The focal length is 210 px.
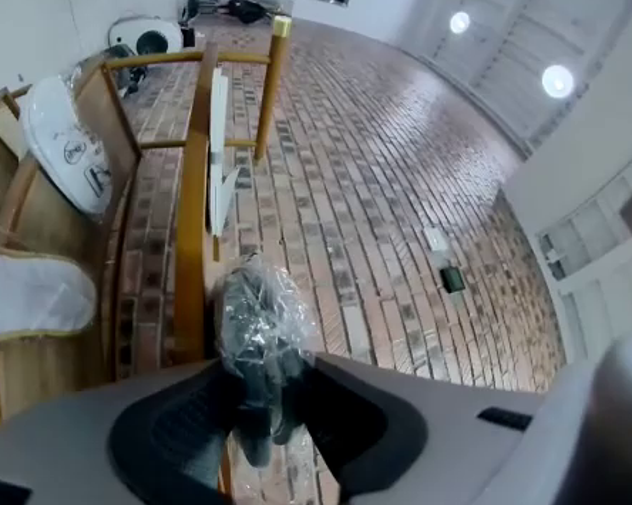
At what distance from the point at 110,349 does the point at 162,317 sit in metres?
0.133

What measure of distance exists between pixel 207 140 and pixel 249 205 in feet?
1.370

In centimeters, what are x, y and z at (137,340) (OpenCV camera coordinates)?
(-37.0, 19.7, 33.8)

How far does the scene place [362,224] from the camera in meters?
0.701

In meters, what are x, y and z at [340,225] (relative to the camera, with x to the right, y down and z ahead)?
(0.077, -0.083, 0.668)

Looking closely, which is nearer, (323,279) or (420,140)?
(323,279)

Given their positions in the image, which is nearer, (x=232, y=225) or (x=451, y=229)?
(x=232, y=225)

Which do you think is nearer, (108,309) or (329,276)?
(108,309)

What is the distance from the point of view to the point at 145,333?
352mm

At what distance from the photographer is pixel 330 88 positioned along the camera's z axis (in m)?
1.202

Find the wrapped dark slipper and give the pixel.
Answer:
(261, 326)

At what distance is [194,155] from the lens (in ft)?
0.559

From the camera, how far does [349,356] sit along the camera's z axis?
1.631 feet

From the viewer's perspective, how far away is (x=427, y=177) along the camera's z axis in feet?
3.289

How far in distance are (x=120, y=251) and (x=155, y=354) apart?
25.4 cm

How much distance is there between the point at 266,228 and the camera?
0.576 m

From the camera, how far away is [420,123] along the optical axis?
1.379 metres

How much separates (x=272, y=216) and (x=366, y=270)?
309 mm
